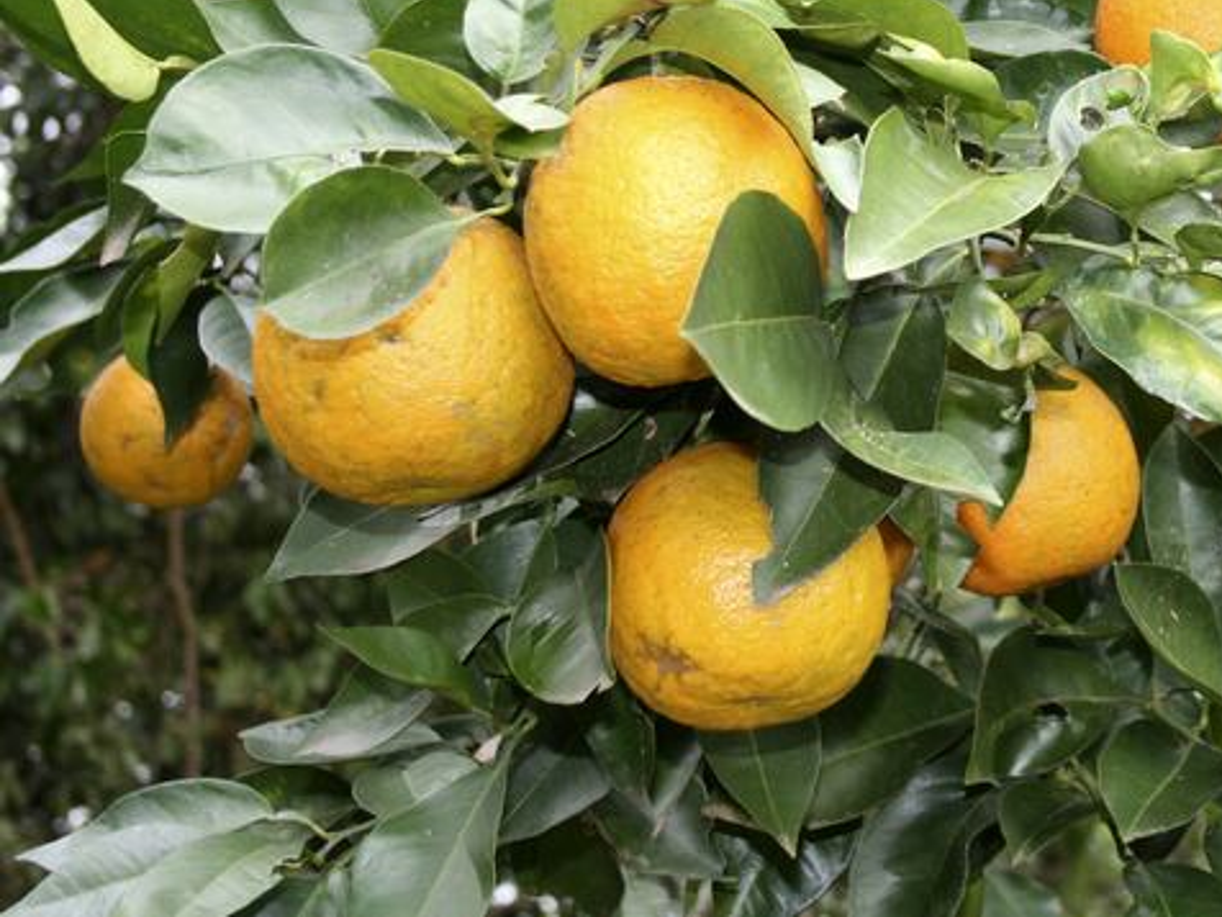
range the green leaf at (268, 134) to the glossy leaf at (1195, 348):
253 millimetres
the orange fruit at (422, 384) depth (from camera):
790 millimetres
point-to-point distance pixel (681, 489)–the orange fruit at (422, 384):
92 millimetres
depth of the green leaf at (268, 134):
779 millimetres
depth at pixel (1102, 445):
911 millimetres
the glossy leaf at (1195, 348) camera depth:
836 millimetres
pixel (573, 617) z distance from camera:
892 millimetres
